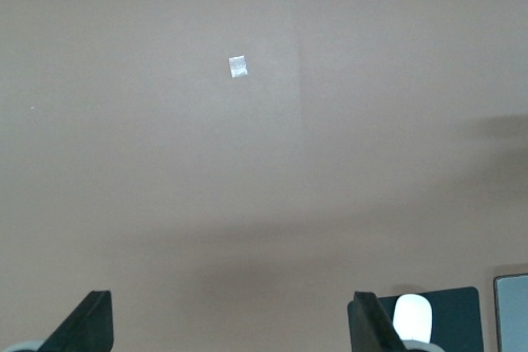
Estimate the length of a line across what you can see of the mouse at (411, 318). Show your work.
True size ≈ 7.2 cm
Opposite edges: (411, 294), (411, 339)
Apparent size = 339 − 294 = 45 px
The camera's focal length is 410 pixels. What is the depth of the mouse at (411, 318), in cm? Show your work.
Depth = focal length × true size ÷ apparent size = 410 × 7.2 ÷ 45 = 65.6 cm
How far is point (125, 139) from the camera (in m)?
0.630
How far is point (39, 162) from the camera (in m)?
0.632
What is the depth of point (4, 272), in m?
0.640
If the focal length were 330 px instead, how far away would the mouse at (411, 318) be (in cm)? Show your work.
Depth = focal length × true size ÷ apparent size = 330 × 7.2 ÷ 45 = 52.8 cm
